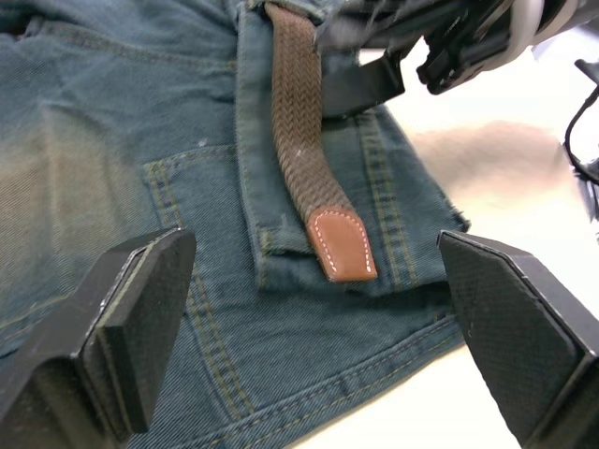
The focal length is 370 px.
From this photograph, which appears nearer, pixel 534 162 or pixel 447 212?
pixel 447 212

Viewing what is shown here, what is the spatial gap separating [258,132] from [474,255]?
151 millimetres

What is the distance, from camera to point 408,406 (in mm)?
163

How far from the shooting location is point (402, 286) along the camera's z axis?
0.175m

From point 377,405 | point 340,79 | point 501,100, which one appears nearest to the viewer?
point 377,405

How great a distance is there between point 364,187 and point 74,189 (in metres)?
0.148

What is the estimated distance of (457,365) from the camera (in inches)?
6.92

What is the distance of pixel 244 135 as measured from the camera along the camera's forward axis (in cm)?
20.6

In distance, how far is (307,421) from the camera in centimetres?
15.1

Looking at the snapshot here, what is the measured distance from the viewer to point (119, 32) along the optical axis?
0.243 m

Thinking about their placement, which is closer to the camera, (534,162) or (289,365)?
(289,365)

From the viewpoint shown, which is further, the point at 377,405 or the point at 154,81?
the point at 154,81

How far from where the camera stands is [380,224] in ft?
0.627

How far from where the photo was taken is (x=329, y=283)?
0.173m

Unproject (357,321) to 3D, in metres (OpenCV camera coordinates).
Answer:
(0.027, 0.045, 0.172)

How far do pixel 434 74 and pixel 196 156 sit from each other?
13.6 cm

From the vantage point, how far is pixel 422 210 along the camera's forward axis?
19.4 centimetres

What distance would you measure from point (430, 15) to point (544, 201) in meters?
0.166

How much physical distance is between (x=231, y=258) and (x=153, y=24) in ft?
0.615

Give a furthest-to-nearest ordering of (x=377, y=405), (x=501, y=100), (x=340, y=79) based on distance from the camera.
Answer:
(x=501, y=100) > (x=340, y=79) > (x=377, y=405)

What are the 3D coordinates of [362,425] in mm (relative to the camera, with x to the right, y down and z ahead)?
(27, 85, 155)

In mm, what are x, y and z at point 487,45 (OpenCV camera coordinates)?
(87, -83, 169)

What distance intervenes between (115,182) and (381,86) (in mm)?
152
